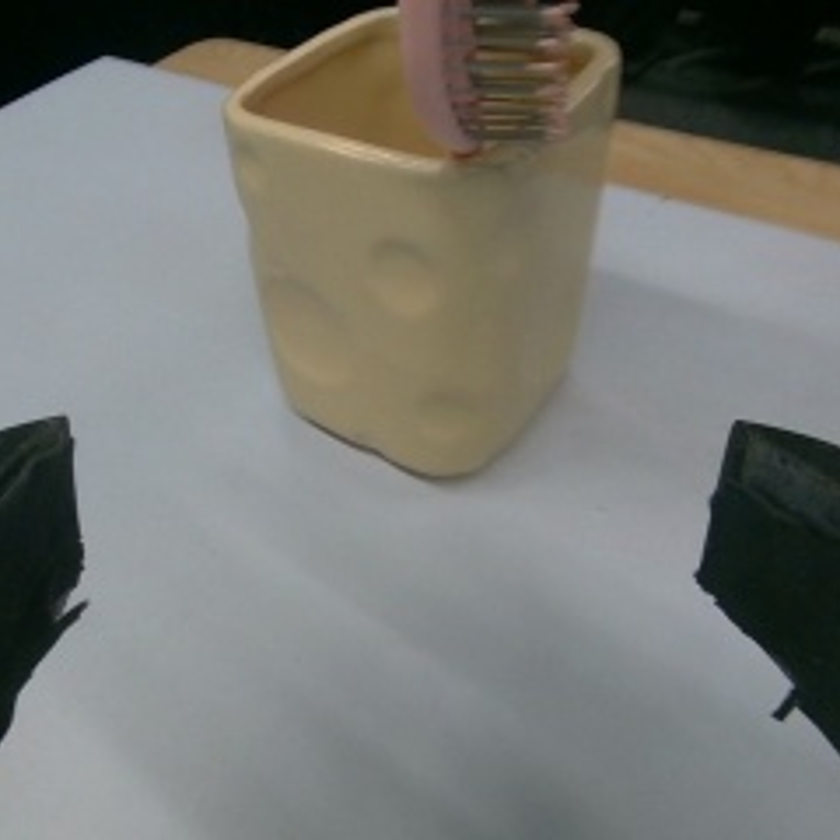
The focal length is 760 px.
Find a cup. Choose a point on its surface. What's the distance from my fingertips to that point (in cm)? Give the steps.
Where the fingertips would meet: pixel (373, 463), depth: about 11.2 cm
Cup: pixel (428, 299), depth: about 18.2 cm
Ahead = object depth - fingertip depth = 18.2 - 11.2 = 7.0 cm
Right of the fingertips: about 1.9 cm
Down from the fingertips: about -3.5 cm
Total distance = sqrt(ahead^2 + right^2 + down^2) = sqrt(7.0^2 + 1.9^2 + (-3.5)^2) = 8.1 cm
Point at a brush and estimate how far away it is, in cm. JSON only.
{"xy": [484, 64], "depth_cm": 14.0}
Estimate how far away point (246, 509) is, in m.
0.244
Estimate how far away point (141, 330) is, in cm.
31.3
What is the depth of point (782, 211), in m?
0.347
